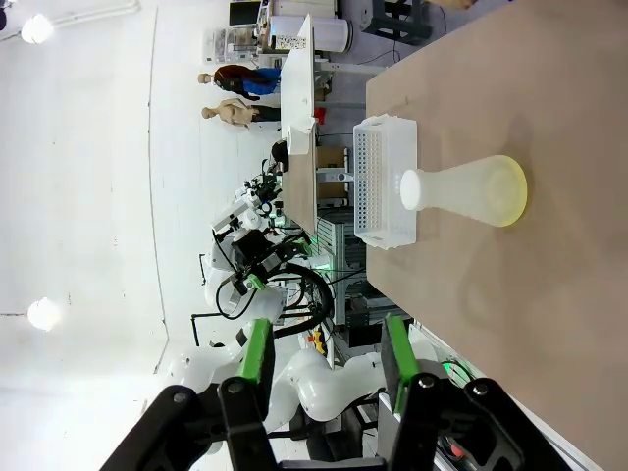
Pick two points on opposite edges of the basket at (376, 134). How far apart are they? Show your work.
Physical size: about 28.6 cm
Edges: (385, 115), (385, 248)
Size in the image = 248 - 115 = 133 px
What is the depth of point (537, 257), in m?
0.42
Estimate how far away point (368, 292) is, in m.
2.38
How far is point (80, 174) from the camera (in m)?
3.74
